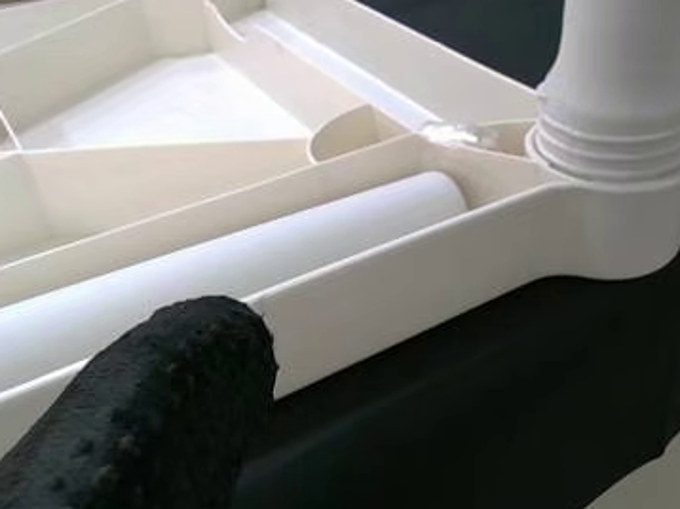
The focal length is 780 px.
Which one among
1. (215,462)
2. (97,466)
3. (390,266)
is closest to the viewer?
(97,466)

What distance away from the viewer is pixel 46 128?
380 mm

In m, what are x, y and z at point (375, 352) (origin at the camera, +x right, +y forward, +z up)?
(0.011, 0.227, -0.028)

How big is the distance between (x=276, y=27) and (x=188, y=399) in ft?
1.338

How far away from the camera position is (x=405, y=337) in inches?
9.07

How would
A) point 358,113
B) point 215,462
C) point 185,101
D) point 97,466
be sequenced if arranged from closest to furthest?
point 97,466 < point 215,462 < point 358,113 < point 185,101

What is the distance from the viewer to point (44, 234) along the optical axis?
28.8 cm

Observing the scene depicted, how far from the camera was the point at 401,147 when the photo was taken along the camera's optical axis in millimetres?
267

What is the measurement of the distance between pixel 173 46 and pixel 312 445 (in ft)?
0.969

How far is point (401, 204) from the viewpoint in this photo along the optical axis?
24.3cm

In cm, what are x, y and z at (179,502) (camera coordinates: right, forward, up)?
(-1.5, 7.8, -2.4)

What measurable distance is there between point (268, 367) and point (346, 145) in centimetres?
19.1

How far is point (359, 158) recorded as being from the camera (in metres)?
0.261

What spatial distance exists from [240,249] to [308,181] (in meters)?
0.041

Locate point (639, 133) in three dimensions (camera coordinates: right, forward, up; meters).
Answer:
(0.088, 0.216, 0.035)

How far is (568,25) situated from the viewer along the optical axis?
219mm

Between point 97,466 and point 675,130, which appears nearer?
point 97,466

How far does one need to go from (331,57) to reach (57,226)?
0.599ft

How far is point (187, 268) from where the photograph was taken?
21.9 centimetres

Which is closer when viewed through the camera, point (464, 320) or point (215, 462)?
point (215, 462)

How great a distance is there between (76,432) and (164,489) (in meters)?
0.010

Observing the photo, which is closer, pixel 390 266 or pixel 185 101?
pixel 390 266

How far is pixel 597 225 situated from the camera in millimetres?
235
